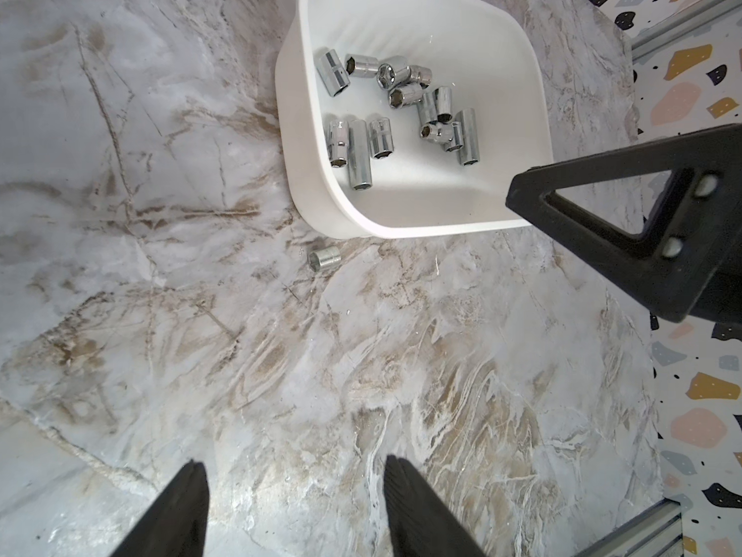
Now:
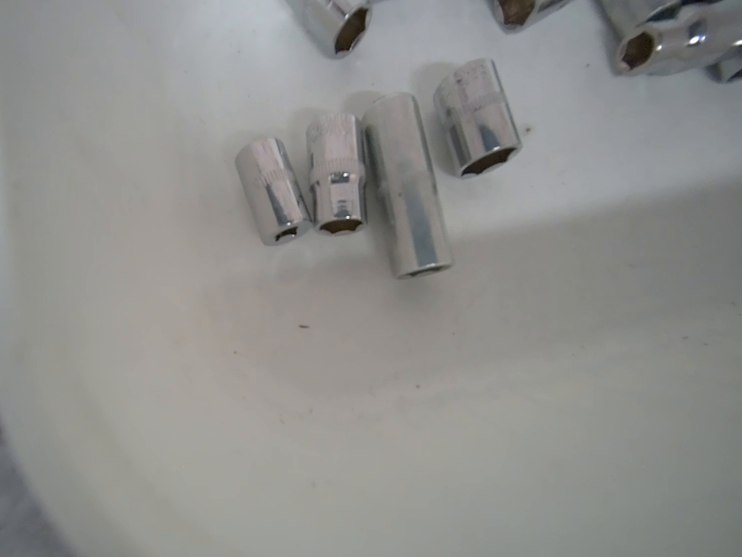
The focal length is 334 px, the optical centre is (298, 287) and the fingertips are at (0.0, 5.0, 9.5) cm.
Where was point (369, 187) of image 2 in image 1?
[346, 151]
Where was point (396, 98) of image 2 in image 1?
[361, 121]
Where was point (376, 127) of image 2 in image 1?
[353, 129]
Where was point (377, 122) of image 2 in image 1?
[354, 128]
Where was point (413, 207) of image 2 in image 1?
[362, 162]
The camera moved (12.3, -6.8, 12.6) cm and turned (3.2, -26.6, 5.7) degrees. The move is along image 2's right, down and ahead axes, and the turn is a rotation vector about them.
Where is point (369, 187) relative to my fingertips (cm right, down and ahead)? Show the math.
Match in image 1: (346, 151)
Lens distortion: small
Corrected for the turn = (346, 151) rotated by (-3.2, 26.6, -5.7) degrees = (509, 136)
Shift in x = 509 - 369 = 140 px
Pixels from centre = 509 - 298 = 211 px
Depth = (focal length * move right - pixels from centre * move ahead) / shift = (334 * 12.3 - 211 * 12.6) / 140 = (4108.2 - 2658.6) / 140 = 1449.6 / 140 = 10.4 cm
Right of the camera ~ 2.2 cm
Down from the camera ~ -2.9 cm
Offset = (right, down, depth) - fingertips = (2.2, -2.9, 10.4) - (0.0, 5.0, 9.5) = (2.2, -7.9, 0.9) cm
Would the fingertips close on that exact spot? no
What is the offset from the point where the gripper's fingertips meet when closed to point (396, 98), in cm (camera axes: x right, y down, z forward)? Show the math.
Match in image 1: (361, 121)
Lens distortion: small
Corrected for the turn = (361, 121) rotated by (-3.2, 26.6, -5.7) degrees = (525, 96)
Shift in x = 525 - 396 = 129 px
Pixels from centre = 525 - 298 = 227 px
Depth = (focal length * move right - pixels from centre * move ahead) / shift = (334 * 12.3 - 227 * 12.6) / 129 = (4108.2 - 2860.2) / 129 = 1248 / 129 = 9.7 cm
Right of the camera ~ 2.9 cm
Down from the camera ~ -5.1 cm
Offset = (right, down, depth) - fingertips = (2.9, -5.1, 9.7) - (0.0, 5.0, 9.5) = (2.9, -10.1, 0.2) cm
Would the fingertips close on that exact spot? no
